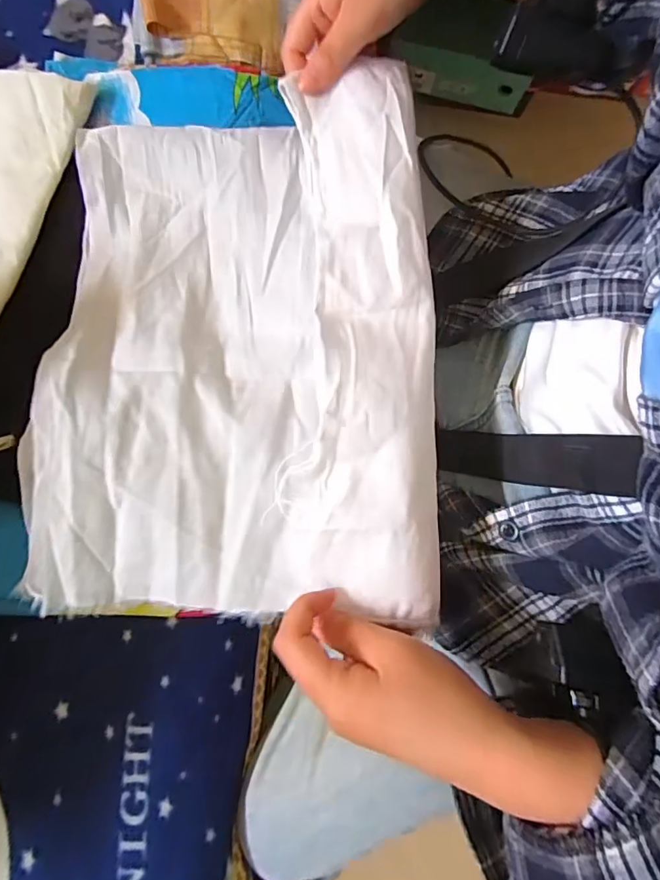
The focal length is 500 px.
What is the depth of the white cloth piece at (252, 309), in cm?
33.6
